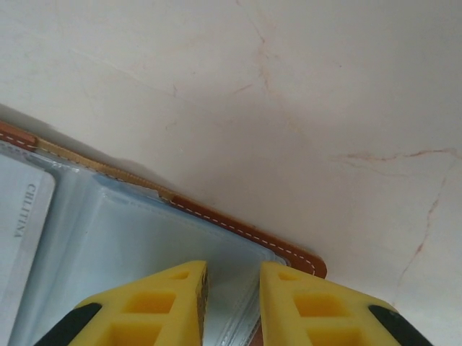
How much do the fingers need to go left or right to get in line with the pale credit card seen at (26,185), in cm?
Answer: The left-right offset of the pale credit card seen at (26,185) with respect to the end effector is 6.3 centimeters left.
